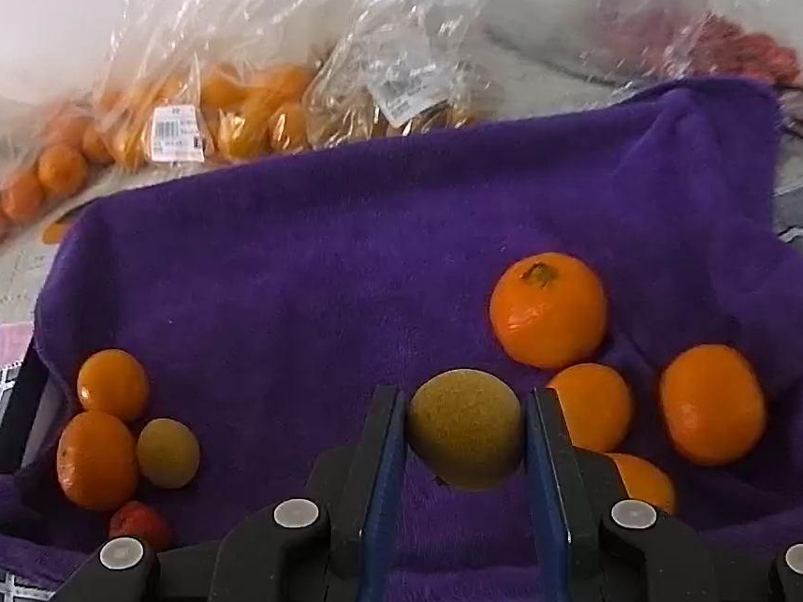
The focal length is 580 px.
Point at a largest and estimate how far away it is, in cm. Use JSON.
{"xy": [547, 310], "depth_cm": 19.8}
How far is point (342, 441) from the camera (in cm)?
20.6
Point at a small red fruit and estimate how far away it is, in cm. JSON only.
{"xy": [138, 522], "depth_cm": 16.9}
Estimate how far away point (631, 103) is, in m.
0.29
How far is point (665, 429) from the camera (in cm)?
18.6
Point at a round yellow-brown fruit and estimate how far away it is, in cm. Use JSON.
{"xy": [463, 441], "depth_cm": 10.8}
